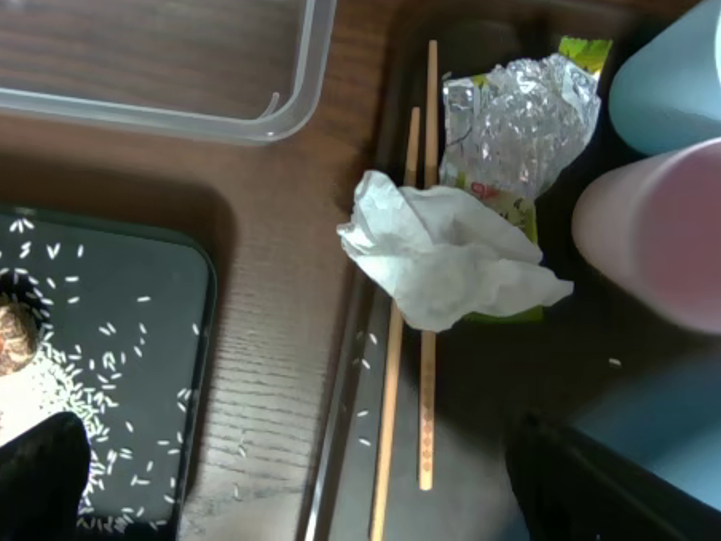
<question>If the gripper needs to reach the pink cup at [689, 219], does it go left or right from the camera's viewpoint?</question>
<answer>right</answer>
<question>To reach the light blue cup at [712, 83] from the image centre, should the gripper move towards or away from the image's left edge?</question>
<answer>away from</answer>
<question>Gripper's leading side when heading for the pink cup at [689, 219], camera view: right or left?</question>
<answer>right</answer>
